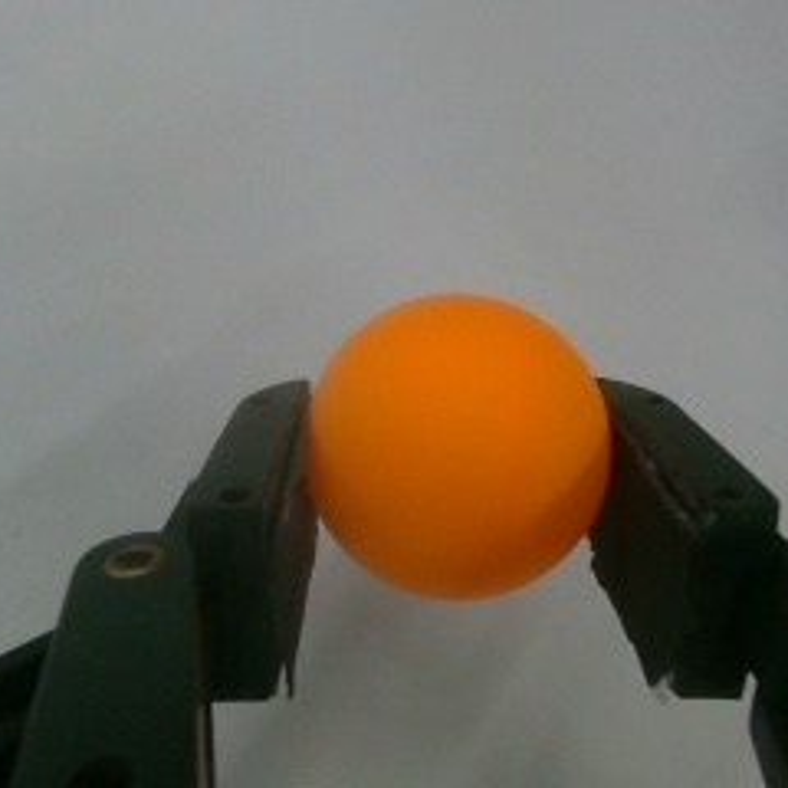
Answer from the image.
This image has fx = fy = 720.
What does the orange ball measure across? [centimetres] Just the number.
3.3
